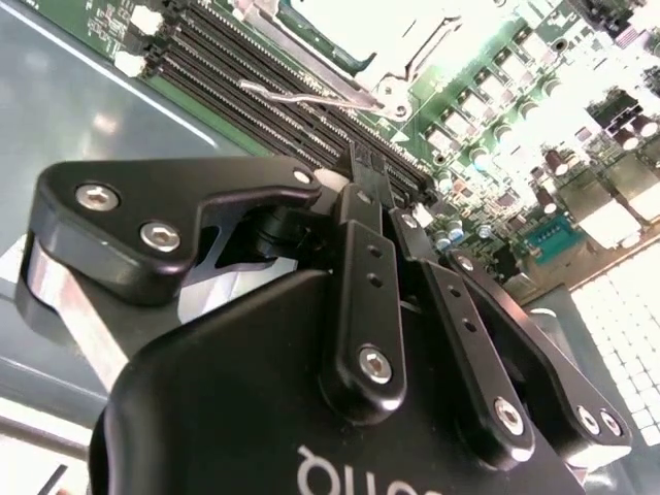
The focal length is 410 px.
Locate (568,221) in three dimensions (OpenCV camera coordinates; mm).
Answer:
(129, -13, 217)

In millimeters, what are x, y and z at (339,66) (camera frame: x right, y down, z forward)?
(5, -78, 176)

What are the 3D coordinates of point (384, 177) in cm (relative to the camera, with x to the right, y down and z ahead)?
(2.2, -2.6, 15.7)

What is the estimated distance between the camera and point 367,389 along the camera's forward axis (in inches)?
2.52

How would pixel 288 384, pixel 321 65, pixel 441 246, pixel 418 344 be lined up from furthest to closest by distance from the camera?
pixel 441 246 > pixel 321 65 > pixel 418 344 > pixel 288 384

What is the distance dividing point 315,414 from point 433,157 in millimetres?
166

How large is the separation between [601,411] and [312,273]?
0.249 feet

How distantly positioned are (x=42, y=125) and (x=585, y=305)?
10.86 inches

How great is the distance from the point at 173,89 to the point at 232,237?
11.2 centimetres

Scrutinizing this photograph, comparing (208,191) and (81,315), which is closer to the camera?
(81,315)

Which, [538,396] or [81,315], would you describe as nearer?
[81,315]

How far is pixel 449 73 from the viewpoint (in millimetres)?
178

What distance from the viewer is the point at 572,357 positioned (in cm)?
18.3

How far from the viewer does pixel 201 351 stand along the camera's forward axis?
0.063 m

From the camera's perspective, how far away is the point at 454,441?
7.2cm

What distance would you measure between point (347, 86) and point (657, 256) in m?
0.157

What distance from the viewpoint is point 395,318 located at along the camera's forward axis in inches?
3.27

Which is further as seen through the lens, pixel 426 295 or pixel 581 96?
pixel 581 96

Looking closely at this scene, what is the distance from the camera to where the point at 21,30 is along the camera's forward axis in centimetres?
16.9

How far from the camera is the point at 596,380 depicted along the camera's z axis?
6.75 inches

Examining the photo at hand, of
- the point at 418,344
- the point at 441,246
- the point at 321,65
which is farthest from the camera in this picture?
the point at 441,246

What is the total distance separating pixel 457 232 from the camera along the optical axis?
0.728ft
